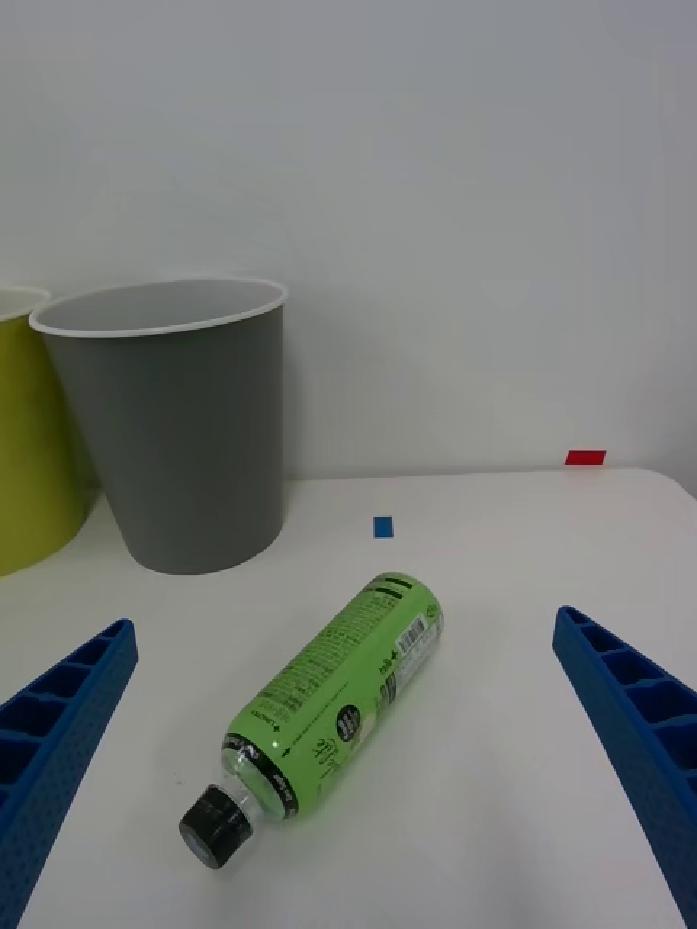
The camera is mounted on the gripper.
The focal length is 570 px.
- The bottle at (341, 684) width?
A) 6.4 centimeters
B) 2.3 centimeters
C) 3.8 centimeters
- A) 6.4 centimeters
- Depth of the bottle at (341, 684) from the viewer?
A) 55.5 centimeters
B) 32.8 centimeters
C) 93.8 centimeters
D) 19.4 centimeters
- B) 32.8 centimeters
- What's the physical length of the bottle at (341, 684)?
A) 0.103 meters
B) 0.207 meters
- B) 0.207 meters
